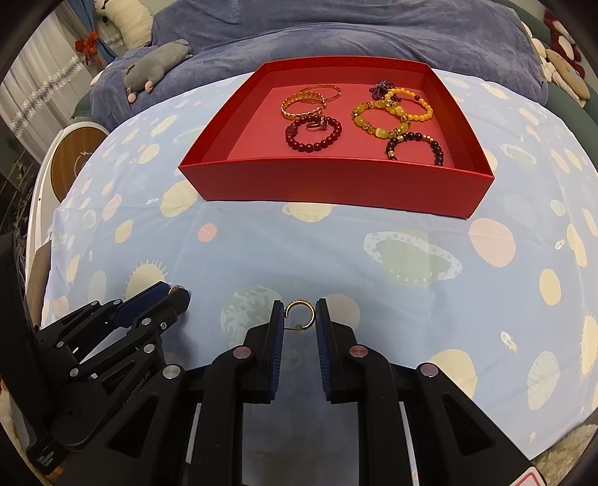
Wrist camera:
Question: Which one is more distant from the lens: point (167, 371) or point (249, 145)? Reply in plain English.
Answer: Point (249, 145) is the more distant one.

Question: Which has the lower depth value, point (118, 288) or point (425, 197)? Reply in plain English.
Answer: Going with point (425, 197).

Question: I want to know how far point (428, 160) is from the camera. Reply in plain English.
Answer: It's roughly 18.4 cm from the lens.

Question: I want to know how far point (414, 221) is from the camera. Reply in plain English.
Answer: 16.1 cm from the camera.

Question: In this image, is point (232, 328) over 32 cm away from the camera? (Y/N)
Answer: N

